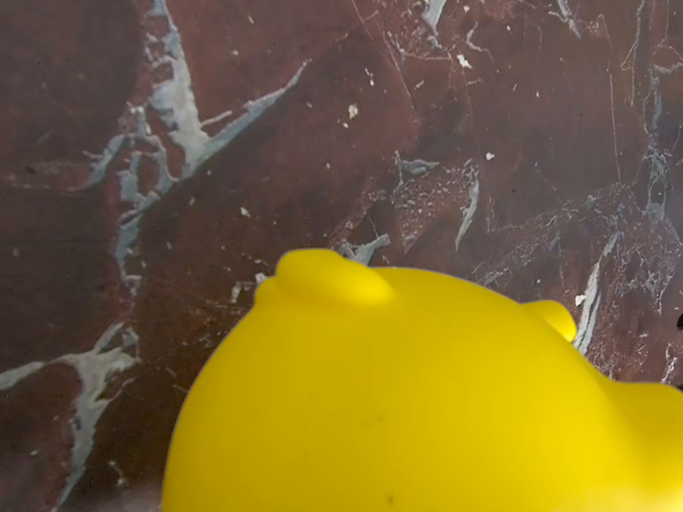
(1) Pixel column 15, row 10 or pixel column 680, row 467: which one is nearer the camera?
Solution: pixel column 680, row 467
(2) From the camera's point of view, is pixel column 142, row 105 or pixel column 572, row 490 farther away?
Solution: pixel column 142, row 105
(3) Tell me the distance from the viewpoint to pixel column 564, row 492. I need it in centimetres.
Solution: 6.5
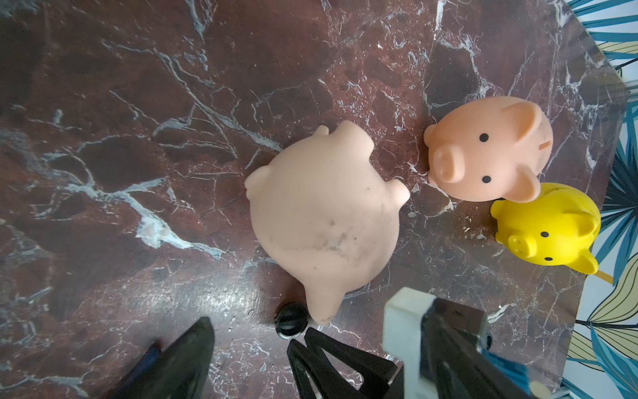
(4) Pixel column 384, row 65 or pixel column 299, row 380: which one is nearer the camera?
Solution: pixel column 299, row 380
(5) From the camera's point of view, is pixel column 132, row 295 or pixel column 405, row 65 farther away?
Solution: pixel column 405, row 65
(6) Tell me the distance from the viewpoint to pixel column 504, row 349. I need it in centimetres.
Solution: 42.2
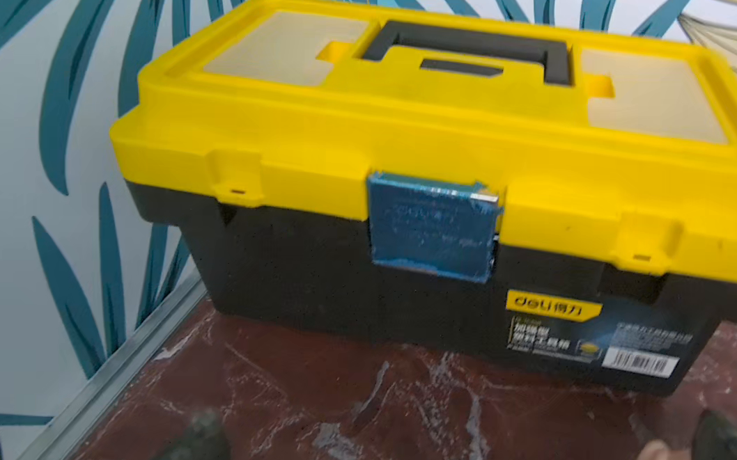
(7) Pixel column 730, row 314 or pixel column 428, row 321: which one is nearer the camera?
Solution: pixel column 730, row 314
(8) From the camera's point of view, is pixel column 678, row 300 or pixel column 14, row 134 farther away?
Solution: pixel column 14, row 134
(9) Tell me the distance from the viewpoint to pixel column 405, row 181. I need it in centimetres.
Solution: 22.7
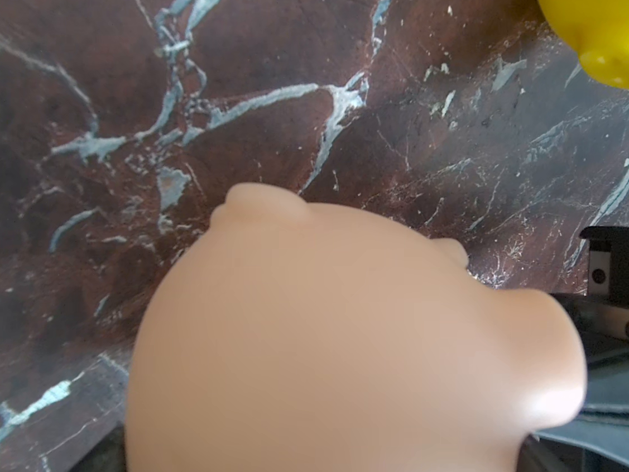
(10) Pixel column 537, row 197 or pixel column 118, row 33: which one is nearer the camera?
Solution: pixel column 118, row 33
(11) From the camera's point of view, is pixel column 155, row 378 or pixel column 493, row 98 farther away?
Solution: pixel column 493, row 98
(12) Tell me the distance from the viewpoint to pixel column 37, row 54. I need it in centimetres.
Solution: 10.2
